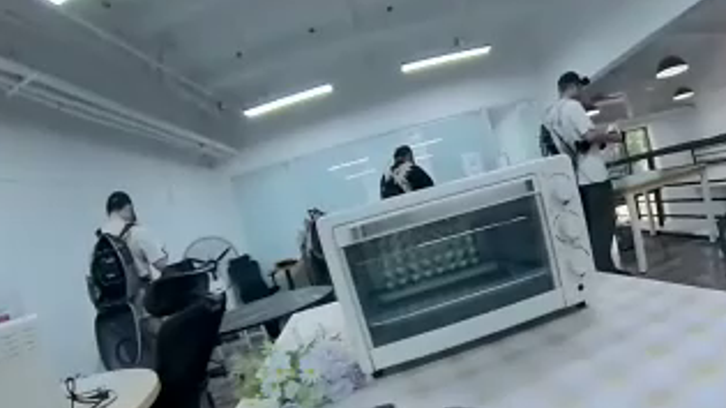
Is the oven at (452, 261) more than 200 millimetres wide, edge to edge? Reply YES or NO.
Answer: YES
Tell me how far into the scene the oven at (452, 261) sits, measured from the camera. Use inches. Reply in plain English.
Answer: The oven at (452, 261) sits 23.1 inches from the camera.
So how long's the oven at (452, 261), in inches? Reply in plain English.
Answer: The span of the oven at (452, 261) along its longest direction is 17.2 inches.
